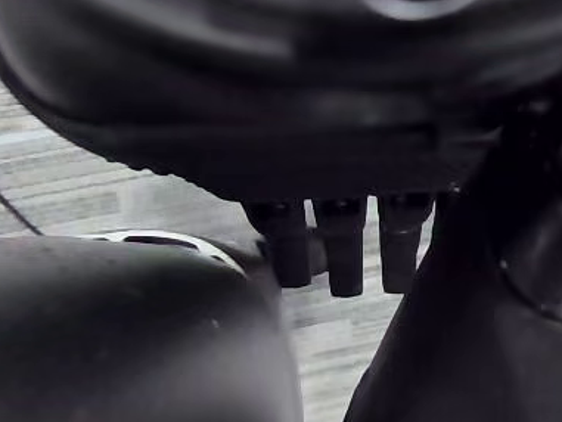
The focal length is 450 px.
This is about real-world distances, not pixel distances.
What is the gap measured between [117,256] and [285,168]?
30 millimetres

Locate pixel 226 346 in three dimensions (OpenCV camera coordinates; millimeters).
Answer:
(-12, 30, 99)

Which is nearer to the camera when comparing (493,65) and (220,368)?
(493,65)

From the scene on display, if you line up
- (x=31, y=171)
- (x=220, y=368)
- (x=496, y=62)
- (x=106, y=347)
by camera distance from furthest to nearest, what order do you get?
(x=31, y=171), (x=220, y=368), (x=106, y=347), (x=496, y=62)

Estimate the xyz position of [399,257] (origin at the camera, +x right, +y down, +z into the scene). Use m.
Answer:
(0.040, 0.015, 0.146)

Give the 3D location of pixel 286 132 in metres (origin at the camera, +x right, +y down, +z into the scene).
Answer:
(0.001, -0.011, 0.067)

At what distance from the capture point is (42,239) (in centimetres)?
6.9

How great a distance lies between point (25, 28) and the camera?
0.06 meters

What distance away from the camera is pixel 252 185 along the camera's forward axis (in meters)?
0.09

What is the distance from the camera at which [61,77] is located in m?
0.06

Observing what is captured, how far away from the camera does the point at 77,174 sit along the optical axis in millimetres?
665

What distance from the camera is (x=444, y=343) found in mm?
57

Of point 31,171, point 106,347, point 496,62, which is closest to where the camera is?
point 496,62

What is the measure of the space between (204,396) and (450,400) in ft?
0.14

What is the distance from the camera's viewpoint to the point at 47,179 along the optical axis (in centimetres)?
66.5

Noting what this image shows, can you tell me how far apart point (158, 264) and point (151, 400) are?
0.04 meters

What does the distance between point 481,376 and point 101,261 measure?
0.183 feet

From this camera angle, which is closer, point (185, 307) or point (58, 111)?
point (58, 111)

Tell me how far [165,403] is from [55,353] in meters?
0.02

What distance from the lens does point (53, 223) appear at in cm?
66.2

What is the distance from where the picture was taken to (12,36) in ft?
0.20

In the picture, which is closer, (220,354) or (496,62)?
(496,62)

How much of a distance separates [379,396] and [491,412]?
0.072ft
